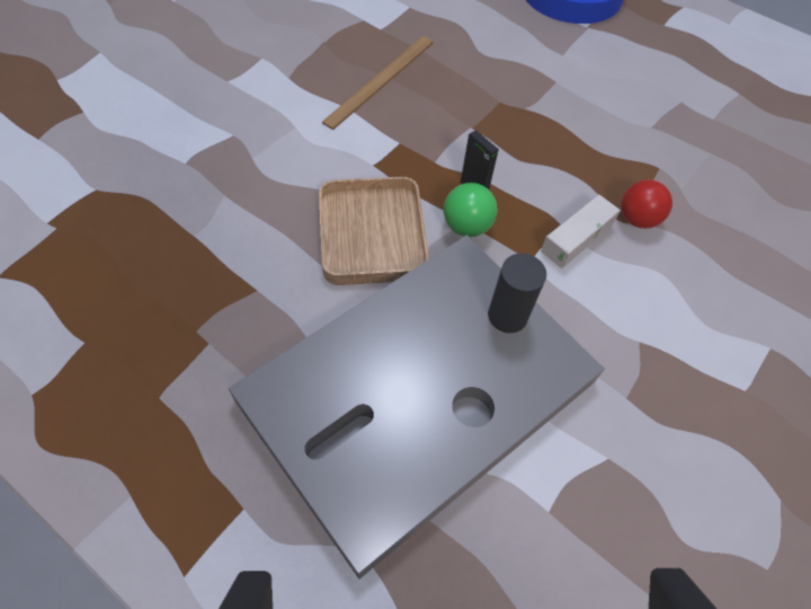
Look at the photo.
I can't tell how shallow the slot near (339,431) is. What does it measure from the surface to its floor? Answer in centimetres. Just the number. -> 2
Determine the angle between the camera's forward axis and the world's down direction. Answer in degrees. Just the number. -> 31
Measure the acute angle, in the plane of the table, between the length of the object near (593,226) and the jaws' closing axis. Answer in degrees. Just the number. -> 42
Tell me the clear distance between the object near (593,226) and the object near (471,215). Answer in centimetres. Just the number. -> 4
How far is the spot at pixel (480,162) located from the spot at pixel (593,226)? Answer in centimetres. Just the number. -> 10
